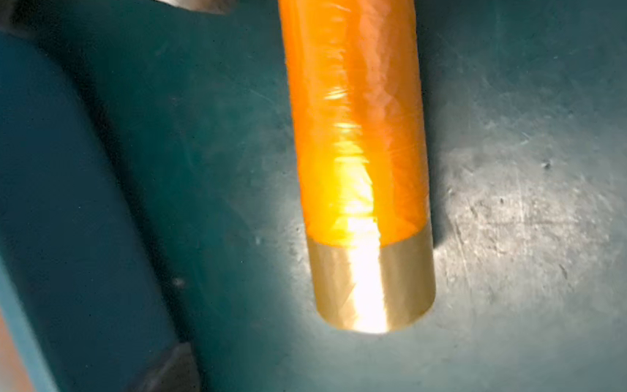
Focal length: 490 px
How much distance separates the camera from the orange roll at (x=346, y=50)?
Approximately 147 millimetres
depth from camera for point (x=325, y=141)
Approximately 158 millimetres
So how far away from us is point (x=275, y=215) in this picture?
Approximately 219 millimetres
